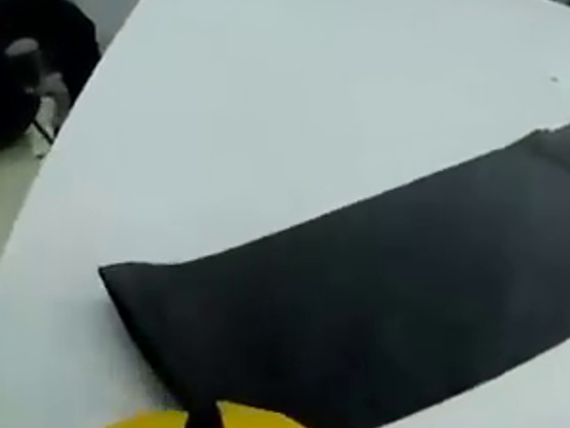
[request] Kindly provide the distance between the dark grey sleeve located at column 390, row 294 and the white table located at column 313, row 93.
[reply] 175 mm
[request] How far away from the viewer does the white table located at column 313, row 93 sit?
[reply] 290 mm
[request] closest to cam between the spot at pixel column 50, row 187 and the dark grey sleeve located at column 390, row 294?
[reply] the dark grey sleeve located at column 390, row 294
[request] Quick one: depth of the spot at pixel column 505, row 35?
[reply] 468 mm
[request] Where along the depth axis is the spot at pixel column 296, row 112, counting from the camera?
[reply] 269 mm
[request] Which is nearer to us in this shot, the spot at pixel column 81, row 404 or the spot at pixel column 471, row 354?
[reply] the spot at pixel column 81, row 404
